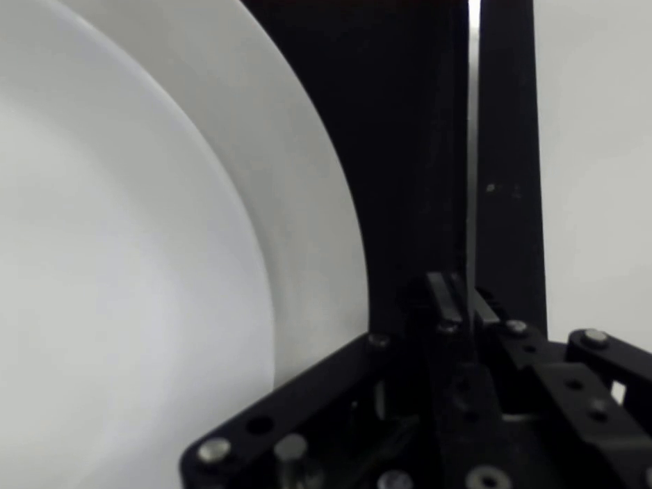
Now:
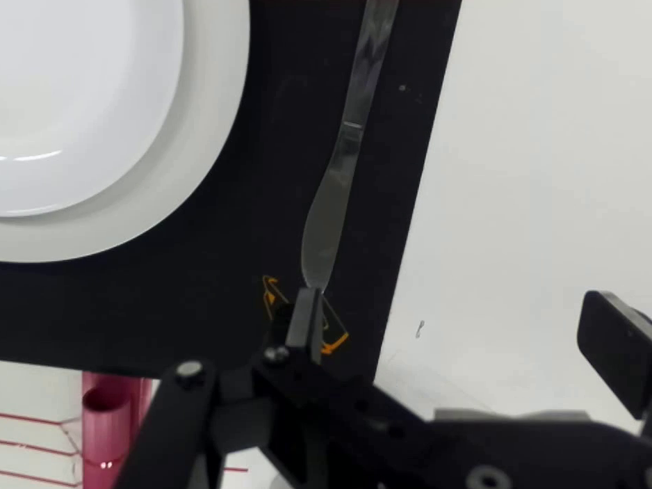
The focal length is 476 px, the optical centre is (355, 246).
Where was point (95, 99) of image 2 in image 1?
[48, 399]
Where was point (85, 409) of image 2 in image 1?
out of view
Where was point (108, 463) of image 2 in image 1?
out of view
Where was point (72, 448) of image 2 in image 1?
out of view
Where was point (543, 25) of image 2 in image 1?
[650, 33]
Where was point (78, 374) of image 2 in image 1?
out of view
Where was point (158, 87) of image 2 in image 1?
[145, 345]
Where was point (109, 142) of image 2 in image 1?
[95, 454]
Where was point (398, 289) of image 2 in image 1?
hidden
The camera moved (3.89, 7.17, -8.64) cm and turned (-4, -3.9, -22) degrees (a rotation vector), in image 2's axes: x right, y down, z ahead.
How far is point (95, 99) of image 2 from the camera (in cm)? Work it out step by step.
Same point in image 1: (48, 399)
Lens distortion: small
With the camera's turn undone = (48, 399) rotated by (4, 3.9, 22) degrees = (68, 246)
Shift in y = 246 − 99 = 147 px
Pixels from centre = 246 − 246 = 0 px
Depth = (focal length × move down − pixels from centre × move ahead) / shift = (476 × 7.17 − 0 × (-8.64)) / 147 = (3412.92 − 0) / 147 = 3412.92 / 147 = 23.2 cm
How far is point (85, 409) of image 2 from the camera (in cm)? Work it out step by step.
Same point in image 1: out of view, so can't triangulate
Depth by eye ≈ 28.9 cm
